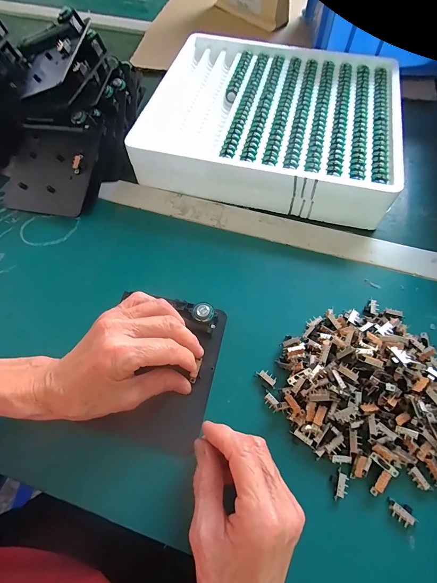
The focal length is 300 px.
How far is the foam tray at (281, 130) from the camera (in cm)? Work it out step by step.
Edge pixels: (126, 135), (403, 185)
True size ≈ 39.7 cm
Size in the image = √((403 - 126)² + (185 - 135)²) = 281 px
Depth = focal length · true size / size in the image = 300 · 39.7 / 281 = 42.4 cm
